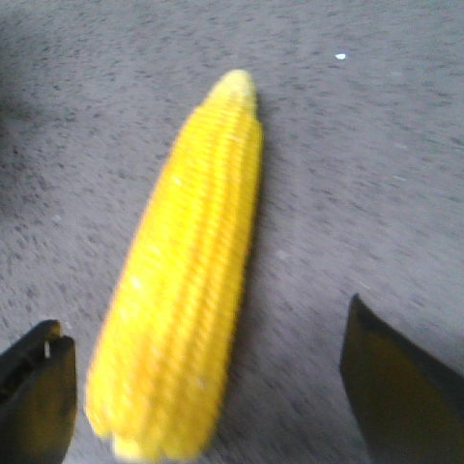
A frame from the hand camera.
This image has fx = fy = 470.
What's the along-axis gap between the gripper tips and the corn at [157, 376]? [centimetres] 4.2
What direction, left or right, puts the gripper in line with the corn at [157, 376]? left
